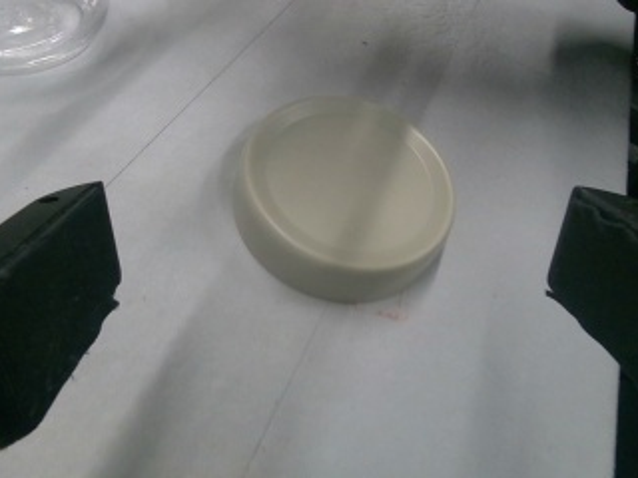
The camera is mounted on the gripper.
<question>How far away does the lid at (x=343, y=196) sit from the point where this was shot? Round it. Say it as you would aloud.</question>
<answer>Sixteen centimetres</answer>
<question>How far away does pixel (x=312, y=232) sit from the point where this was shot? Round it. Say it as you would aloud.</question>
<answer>Fourteen centimetres</answer>
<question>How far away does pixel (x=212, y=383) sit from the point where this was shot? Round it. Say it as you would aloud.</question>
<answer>Thirteen centimetres</answer>
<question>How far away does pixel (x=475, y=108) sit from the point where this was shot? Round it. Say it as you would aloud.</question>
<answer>Twenty-three centimetres</answer>
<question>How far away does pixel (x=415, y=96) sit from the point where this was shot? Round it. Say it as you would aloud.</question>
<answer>Twenty-two centimetres</answer>
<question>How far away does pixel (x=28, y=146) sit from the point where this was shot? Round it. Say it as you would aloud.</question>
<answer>Sixteen centimetres</answer>
